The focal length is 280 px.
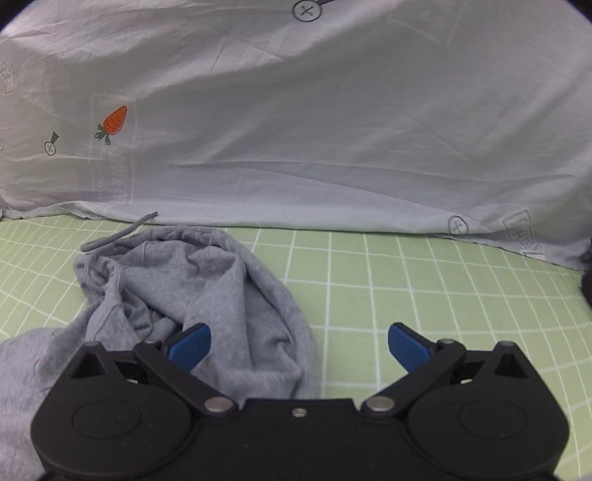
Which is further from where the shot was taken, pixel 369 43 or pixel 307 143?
pixel 307 143

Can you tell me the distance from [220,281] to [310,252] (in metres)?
0.106

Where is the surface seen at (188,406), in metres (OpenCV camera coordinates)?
(-0.027, 0.036, 0.055)

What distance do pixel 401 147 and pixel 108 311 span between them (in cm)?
30.7

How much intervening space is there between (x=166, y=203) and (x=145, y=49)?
0.201 metres

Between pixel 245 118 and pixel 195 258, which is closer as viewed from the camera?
pixel 195 258

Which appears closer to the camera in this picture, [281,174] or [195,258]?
[195,258]

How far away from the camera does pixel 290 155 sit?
29.8 centimetres

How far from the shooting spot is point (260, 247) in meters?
0.276

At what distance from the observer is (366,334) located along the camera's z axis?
20.2cm

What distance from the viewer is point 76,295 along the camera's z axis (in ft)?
0.682

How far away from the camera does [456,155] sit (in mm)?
258

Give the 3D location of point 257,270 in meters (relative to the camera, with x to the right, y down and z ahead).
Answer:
(-0.035, 0.011, 0.212)

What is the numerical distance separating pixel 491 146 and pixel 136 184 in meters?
0.449

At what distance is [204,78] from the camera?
23.5 centimetres

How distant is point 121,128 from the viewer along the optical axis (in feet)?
0.883

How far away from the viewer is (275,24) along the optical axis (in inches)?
7.78

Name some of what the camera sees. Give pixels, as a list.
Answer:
- hood (207, 292)
